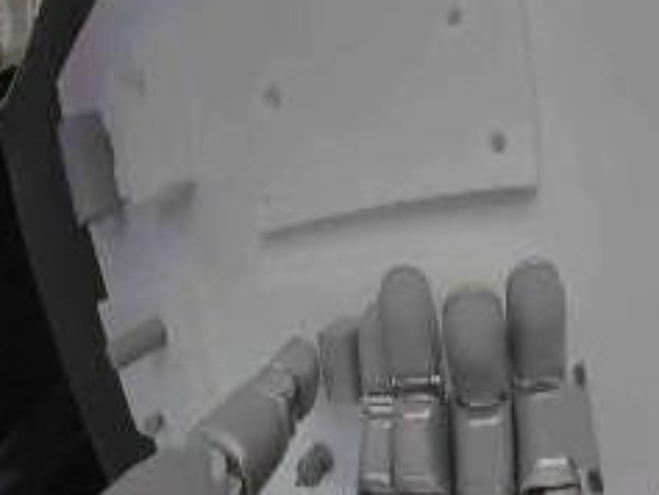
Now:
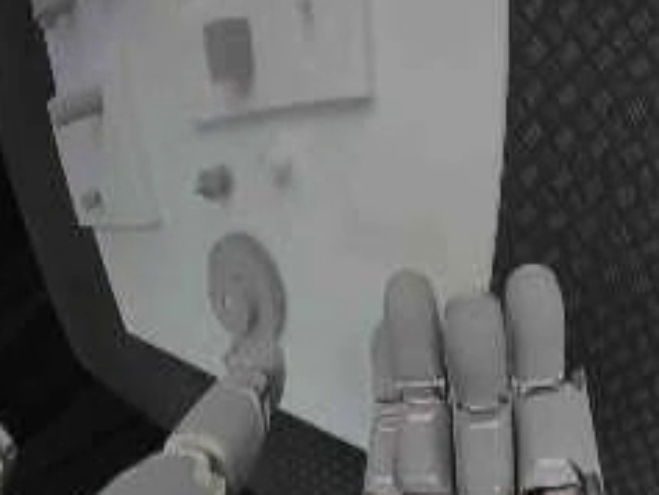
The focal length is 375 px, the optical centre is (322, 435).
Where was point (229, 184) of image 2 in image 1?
[331, 465]
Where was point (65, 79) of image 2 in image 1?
[115, 287]
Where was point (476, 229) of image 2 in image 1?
out of view
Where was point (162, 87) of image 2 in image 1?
[242, 340]
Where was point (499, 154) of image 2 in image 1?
out of view
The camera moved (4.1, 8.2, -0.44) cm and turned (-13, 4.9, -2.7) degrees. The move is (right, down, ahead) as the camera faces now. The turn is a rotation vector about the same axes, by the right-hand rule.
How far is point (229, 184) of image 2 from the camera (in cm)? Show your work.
Match in image 1: (331, 465)
Lens distortion: too large to triangulate
Estimated depth ≈ 18.9 cm
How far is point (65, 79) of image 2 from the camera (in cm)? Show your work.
Match in image 1: (115, 287)
Lens distortion: too large to triangulate
Estimated depth ≈ 21.1 cm
